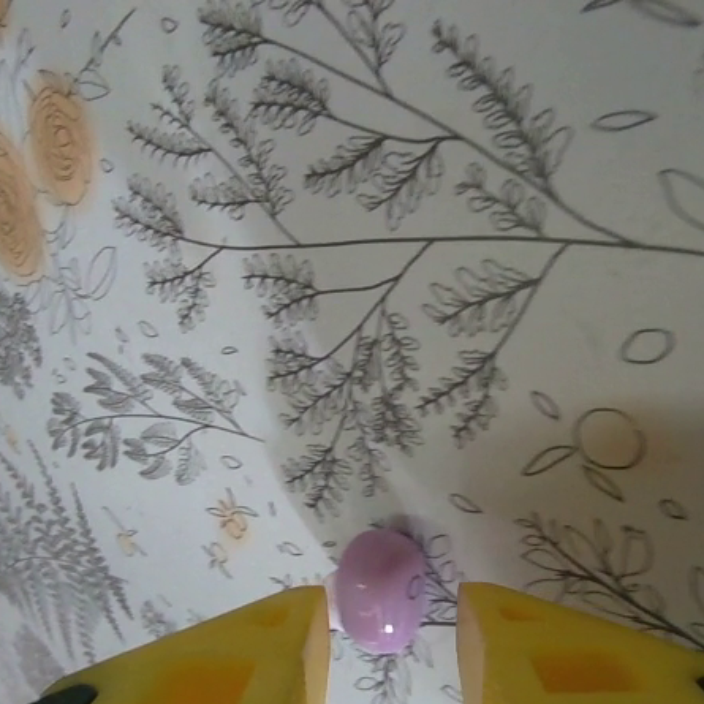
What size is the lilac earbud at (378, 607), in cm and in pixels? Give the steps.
True span ≈ 2.1 cm
Opposite edges: (378, 529), (378, 652)
Span in the image = 652 − 529 = 123 px
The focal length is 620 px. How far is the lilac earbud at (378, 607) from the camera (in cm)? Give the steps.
Depth = focal length × true span / span in the image = 620 × 2.1 / 123 = 10.6 cm
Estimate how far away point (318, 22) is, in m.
0.090
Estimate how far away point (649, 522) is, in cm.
8.2
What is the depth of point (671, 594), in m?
0.083
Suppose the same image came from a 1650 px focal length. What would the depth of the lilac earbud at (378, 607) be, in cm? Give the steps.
Depth = focal length × true span / span in the image = 1650 × 2.1 / 123 = 28.2 cm
